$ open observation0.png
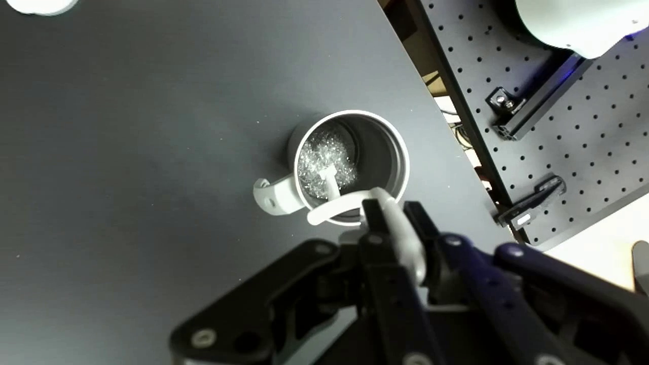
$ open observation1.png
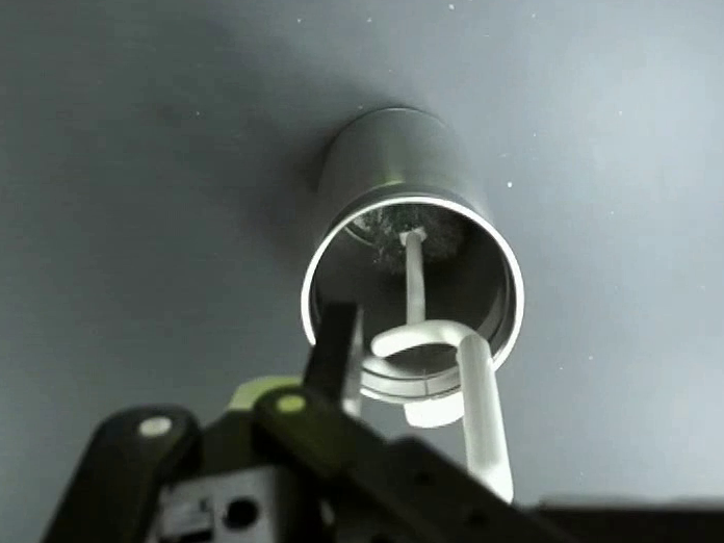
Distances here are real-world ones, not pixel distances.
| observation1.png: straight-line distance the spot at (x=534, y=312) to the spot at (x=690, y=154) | 152 mm |
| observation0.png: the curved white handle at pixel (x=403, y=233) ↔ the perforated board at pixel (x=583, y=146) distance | 529 mm |
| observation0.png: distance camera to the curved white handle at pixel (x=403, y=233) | 138 mm |
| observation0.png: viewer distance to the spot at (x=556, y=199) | 539 mm |
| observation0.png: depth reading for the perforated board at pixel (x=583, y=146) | 535 mm |
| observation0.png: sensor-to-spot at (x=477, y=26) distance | 490 mm |
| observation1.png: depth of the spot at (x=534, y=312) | 537 mm |
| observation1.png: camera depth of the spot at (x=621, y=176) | 503 mm |
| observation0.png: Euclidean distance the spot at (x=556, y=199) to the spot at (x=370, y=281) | 546 mm |
